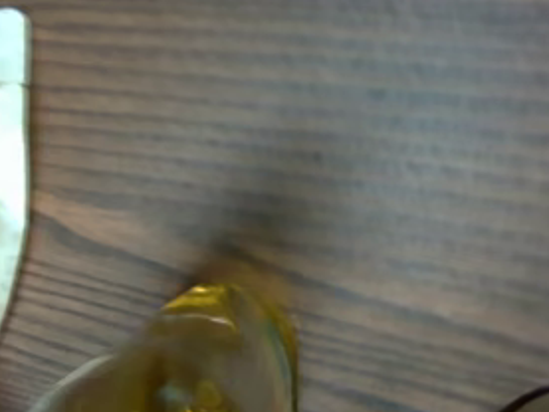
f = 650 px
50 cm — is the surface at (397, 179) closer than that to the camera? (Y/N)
Y.
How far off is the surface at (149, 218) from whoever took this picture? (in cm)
21 cm.
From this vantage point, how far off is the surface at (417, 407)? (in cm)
21 cm.
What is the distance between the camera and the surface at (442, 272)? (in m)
0.21 m.
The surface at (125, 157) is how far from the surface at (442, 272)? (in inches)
4 in.
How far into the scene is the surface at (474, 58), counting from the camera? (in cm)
21 cm.
